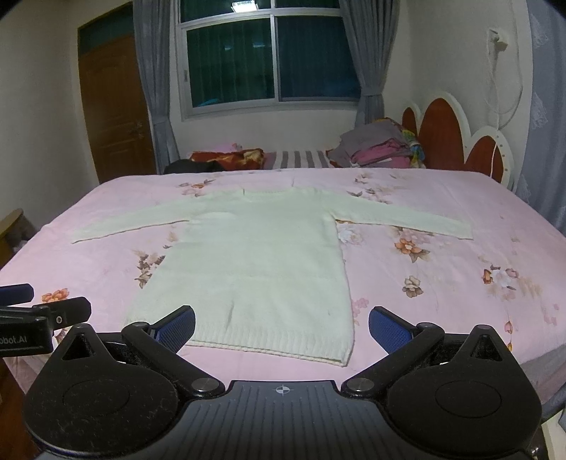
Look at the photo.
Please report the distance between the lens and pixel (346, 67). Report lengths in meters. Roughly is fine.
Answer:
1.88 m
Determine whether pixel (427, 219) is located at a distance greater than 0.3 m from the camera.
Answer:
Yes
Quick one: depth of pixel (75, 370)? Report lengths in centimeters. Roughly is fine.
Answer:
5 cm
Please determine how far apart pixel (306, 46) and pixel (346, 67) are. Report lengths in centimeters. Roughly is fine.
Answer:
39 cm
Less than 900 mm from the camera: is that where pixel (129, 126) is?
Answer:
No
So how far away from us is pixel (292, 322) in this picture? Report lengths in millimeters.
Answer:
378 mm
